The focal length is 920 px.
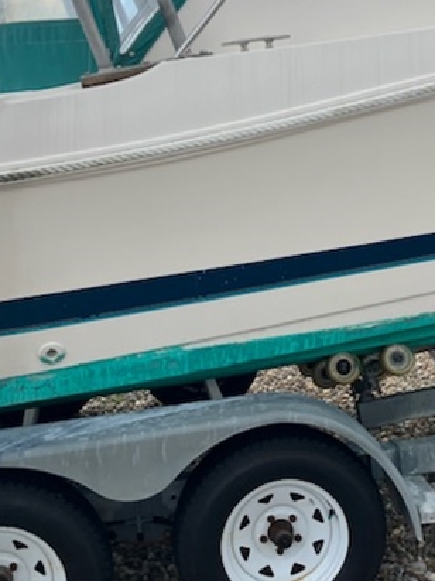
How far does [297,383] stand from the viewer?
574 centimetres

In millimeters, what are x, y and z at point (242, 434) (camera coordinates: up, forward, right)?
(-477, 3153, 85)

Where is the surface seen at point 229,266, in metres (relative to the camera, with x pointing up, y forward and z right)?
(0.08, 3.12, 0.04)

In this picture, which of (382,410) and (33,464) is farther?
(382,410)

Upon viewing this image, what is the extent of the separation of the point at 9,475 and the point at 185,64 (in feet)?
4.77

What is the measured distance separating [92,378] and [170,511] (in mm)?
540

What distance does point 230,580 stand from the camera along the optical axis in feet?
10.4

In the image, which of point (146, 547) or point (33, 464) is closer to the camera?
point (33, 464)

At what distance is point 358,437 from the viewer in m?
3.14

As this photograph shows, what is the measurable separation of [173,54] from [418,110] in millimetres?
919

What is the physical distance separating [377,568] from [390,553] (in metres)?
0.47

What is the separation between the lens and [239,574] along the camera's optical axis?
319 cm

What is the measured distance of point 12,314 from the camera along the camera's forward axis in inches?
122

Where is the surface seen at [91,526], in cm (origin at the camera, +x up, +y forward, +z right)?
(-76, 312, -41)

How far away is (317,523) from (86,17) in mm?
1921

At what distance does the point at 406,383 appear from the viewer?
18.8ft

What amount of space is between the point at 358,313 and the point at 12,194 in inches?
48.4

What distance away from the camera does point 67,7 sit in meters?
3.37

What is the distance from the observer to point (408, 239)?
3157 mm

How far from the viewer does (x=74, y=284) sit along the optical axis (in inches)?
122
